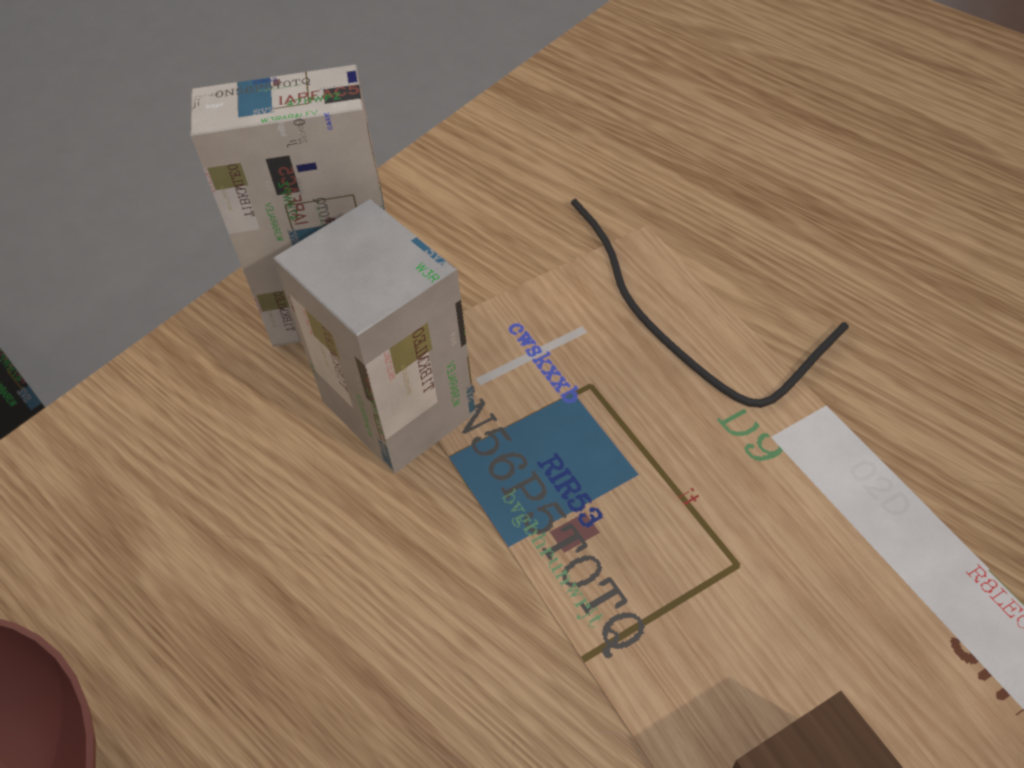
(1) Can you measure the box located at column 283, row 169 to the point at column 426, row 376? Report lengths in m.
Solution: 0.135 m
(2) What's the z-distance of the box located at column 283, row 169 from the camera? Report lengths in m.
Solution: 0.510 m
(3) How far off is the point at column 426, row 376 from whoever took this picture? Report lengths in m.
Solution: 0.516 m
